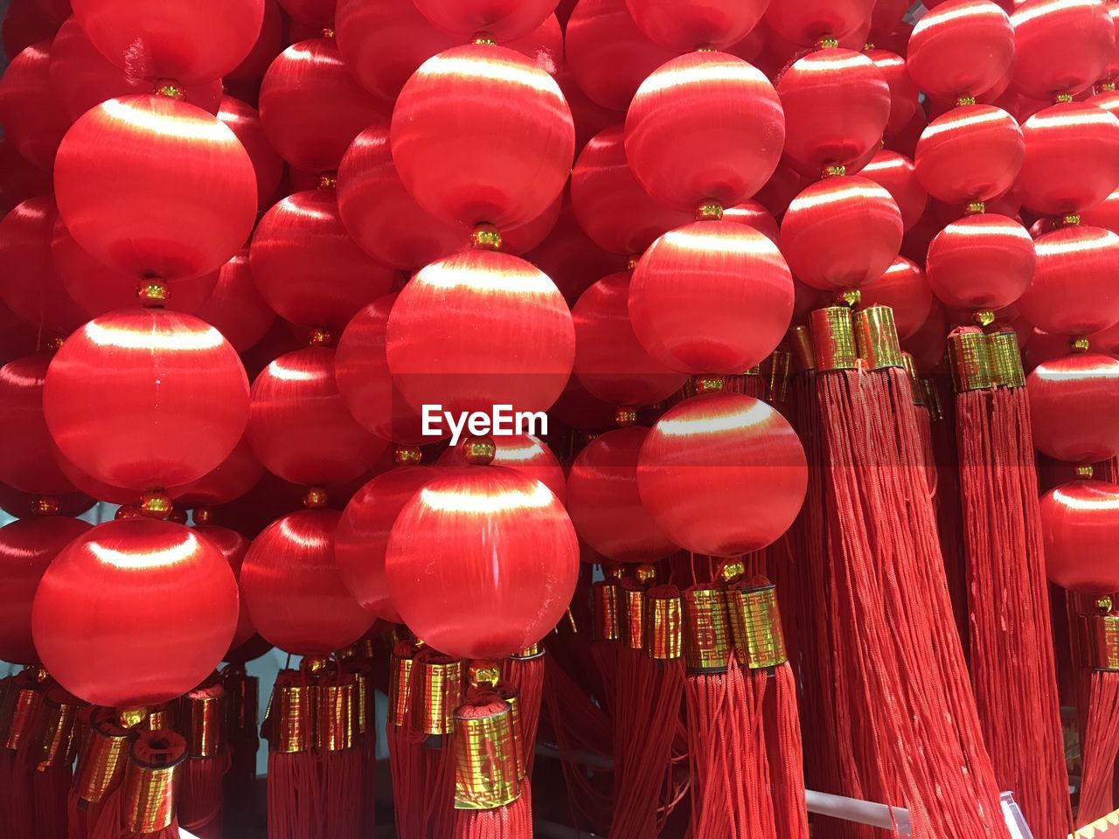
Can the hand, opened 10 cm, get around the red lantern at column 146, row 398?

Yes

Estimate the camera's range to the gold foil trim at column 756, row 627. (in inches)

It's roughly 20.8 in from the lens.

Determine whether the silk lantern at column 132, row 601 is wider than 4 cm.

Yes

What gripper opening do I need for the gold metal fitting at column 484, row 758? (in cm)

Something like 2.4 cm.

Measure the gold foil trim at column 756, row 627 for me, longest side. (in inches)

1.4 in.

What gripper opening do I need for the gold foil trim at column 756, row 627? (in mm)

About 22 mm, judging by the image.

